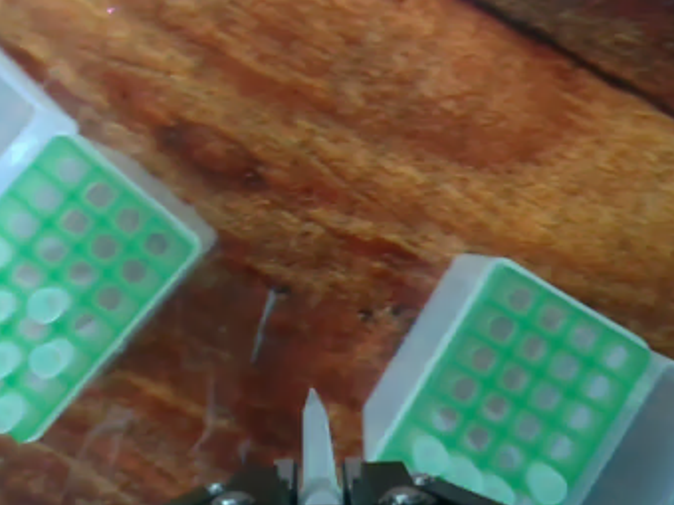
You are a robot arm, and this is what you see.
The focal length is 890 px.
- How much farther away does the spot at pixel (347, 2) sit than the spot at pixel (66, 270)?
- 10.8 centimetres
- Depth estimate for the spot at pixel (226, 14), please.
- 54.9 centimetres
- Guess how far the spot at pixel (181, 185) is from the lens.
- 55.5 centimetres
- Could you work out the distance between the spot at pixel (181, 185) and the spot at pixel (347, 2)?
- 15.3 centimetres
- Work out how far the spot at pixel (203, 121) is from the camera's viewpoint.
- 55.3 centimetres
